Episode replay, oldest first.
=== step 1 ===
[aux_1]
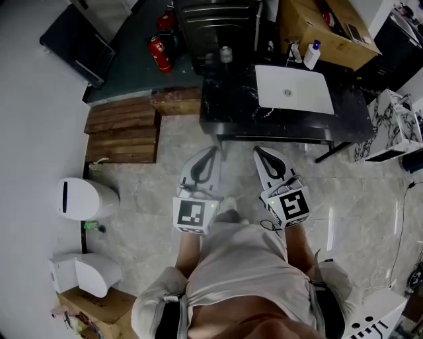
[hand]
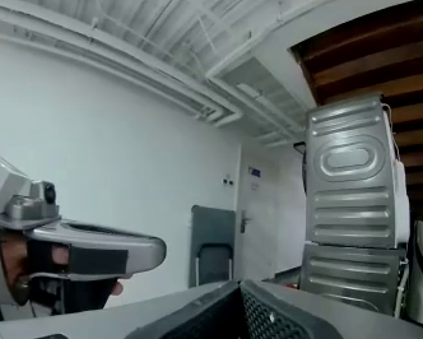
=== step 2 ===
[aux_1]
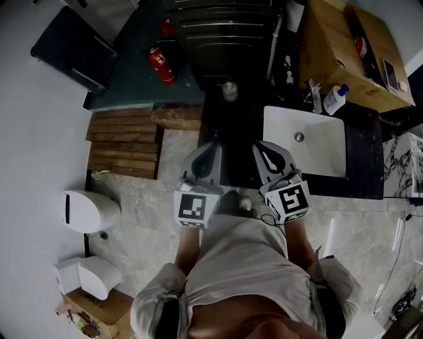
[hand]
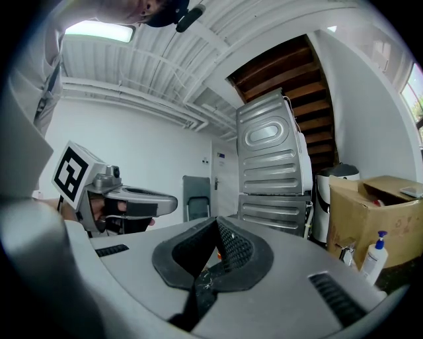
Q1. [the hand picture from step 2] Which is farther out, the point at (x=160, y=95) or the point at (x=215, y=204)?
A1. the point at (x=215, y=204)

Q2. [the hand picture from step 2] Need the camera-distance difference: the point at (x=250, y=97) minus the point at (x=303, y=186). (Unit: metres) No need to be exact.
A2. 0.8 m

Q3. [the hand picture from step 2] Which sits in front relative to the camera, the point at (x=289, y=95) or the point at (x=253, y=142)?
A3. the point at (x=253, y=142)

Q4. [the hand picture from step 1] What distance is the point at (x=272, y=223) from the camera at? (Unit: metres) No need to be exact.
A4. 3.1 m

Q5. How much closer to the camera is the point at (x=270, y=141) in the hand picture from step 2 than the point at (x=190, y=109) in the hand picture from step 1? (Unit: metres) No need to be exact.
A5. 1.7 m

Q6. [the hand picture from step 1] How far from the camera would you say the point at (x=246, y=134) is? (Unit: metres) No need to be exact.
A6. 3.0 m

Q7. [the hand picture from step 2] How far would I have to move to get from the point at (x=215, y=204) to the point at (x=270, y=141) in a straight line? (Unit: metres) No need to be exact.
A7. 2.1 m

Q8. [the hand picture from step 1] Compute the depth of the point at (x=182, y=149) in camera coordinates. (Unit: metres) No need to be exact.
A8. 2.2 m

